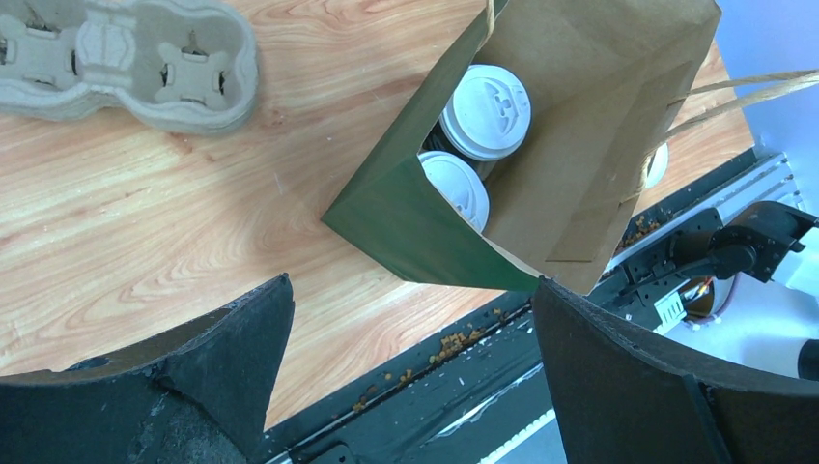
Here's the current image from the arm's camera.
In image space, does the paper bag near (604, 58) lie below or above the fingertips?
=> In the frame, the paper bag near (604, 58) is above the fingertips.
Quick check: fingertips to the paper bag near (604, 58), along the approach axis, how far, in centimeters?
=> Roughly 23.5 cm ahead of the tips.
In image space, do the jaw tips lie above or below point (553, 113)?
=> The jaw tips appear below point (553, 113) in the camera image.
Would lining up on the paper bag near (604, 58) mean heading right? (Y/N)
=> Y
